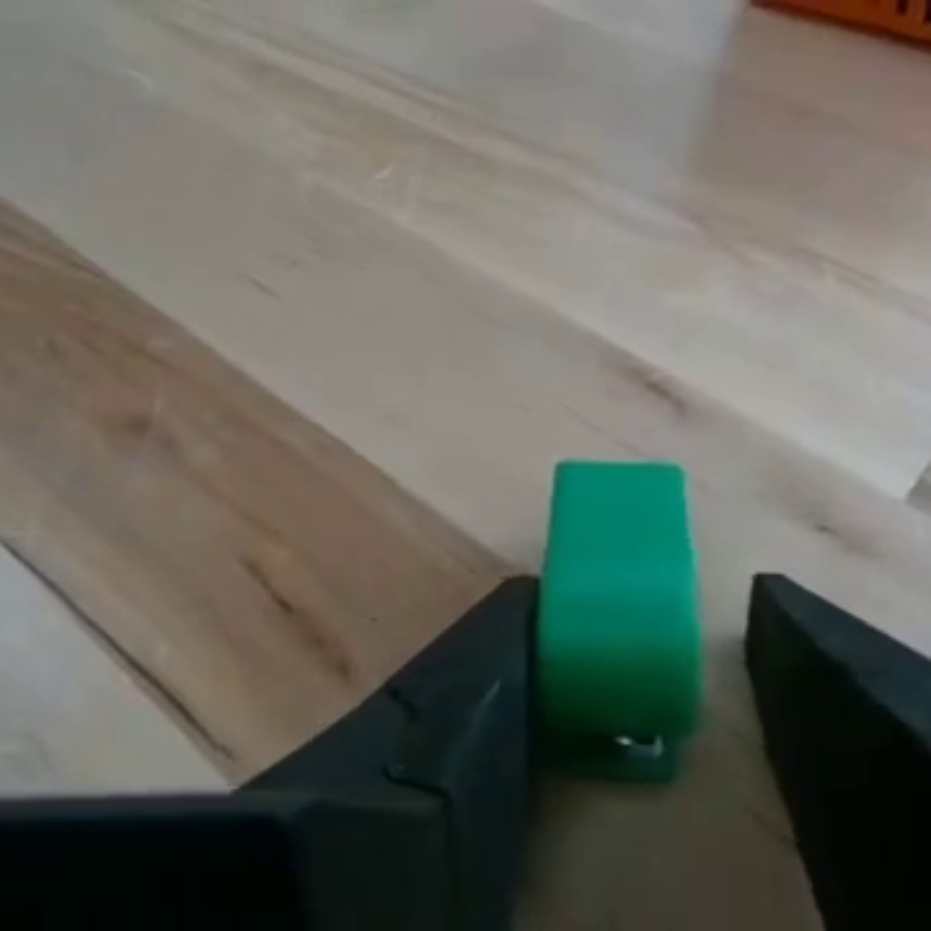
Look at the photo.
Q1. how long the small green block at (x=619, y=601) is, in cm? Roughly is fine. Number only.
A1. 4

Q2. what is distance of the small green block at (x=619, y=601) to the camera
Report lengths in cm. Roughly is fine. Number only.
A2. 9

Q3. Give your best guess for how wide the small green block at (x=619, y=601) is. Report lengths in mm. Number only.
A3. 17

